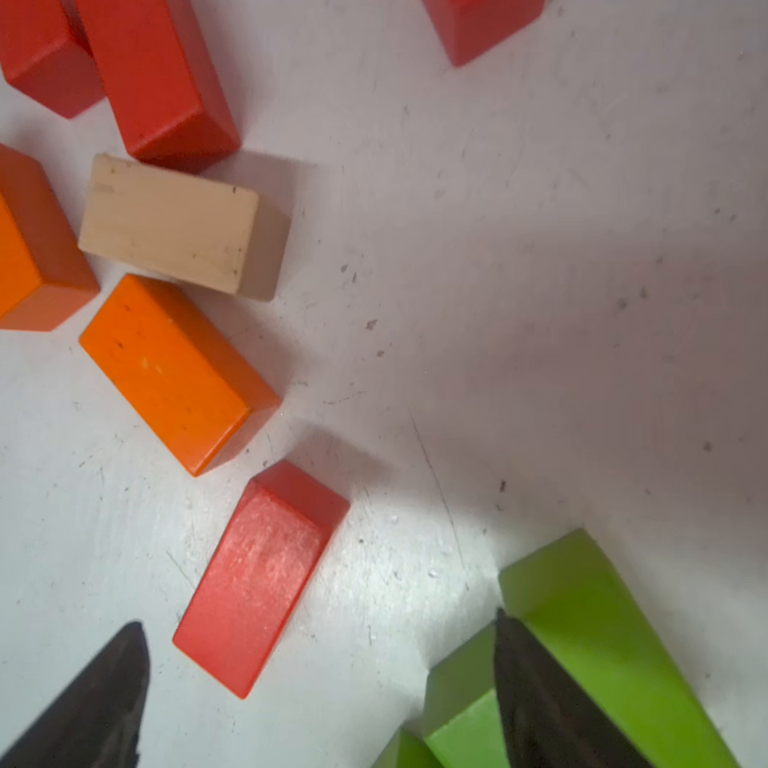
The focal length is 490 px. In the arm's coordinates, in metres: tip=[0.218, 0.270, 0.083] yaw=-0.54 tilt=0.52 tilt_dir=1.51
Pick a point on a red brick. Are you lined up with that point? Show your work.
Red brick: at (288, 514)
Where the gripper would land: (386, 527)
Gap right in the picture ≈ -0.026 m
Gap up in the picture ≈ 0.010 m
Picture right, in the arm's axes = (cos(yaw), sin(yaw)) = (cos(-0.54), sin(-0.54)) = (0.858, -0.514)
Picture up, in the arm's axes = (-sin(yaw), cos(yaw)) = (0.514, 0.858)
Move = gap right × picture right + gap up × picture up = -0.026 × (0.858, -0.514) + 0.010 × (0.514, 0.858) = (-0.017, 0.022) m
Goal = tip + move = (0.218, 0.270) + (-0.017, 0.022) = (0.201, 0.292) m
Distance to move = √((-0.017)² + 0.022²) = 0.028 m
Lined up (within 0.02 m)? 0.028 ≥ 0.02, so no
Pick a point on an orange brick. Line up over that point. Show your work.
Orange brick: at (27, 275)
Where the gripper would land: (386, 527)
Gap right in the picture ≈ -0.119 m
Gap up in the picture ≈ 0.079 m
Picture right, in the arm's axes = (cos(yaw), sin(yaw)) = (cos(-0.54), sin(-0.54)) = (0.858, -0.514)
Picture up, in the arm's axes = (-sin(yaw), cos(yaw)) = (0.514, 0.858)
Move = gap right × picture right + gap up × picture up = -0.119 × (0.858, -0.514) + 0.079 × (0.514, 0.858) = (-0.061, 0.129) m
Goal = tip + move = (0.218, 0.270) + (-0.061, 0.129) = (0.157, 0.399) m
Distance to move = √((-0.061)² + 0.129²) = 0.143 m
Lined up to begin with (within 0.02 m)? 0.143 ≥ 0.02, so no
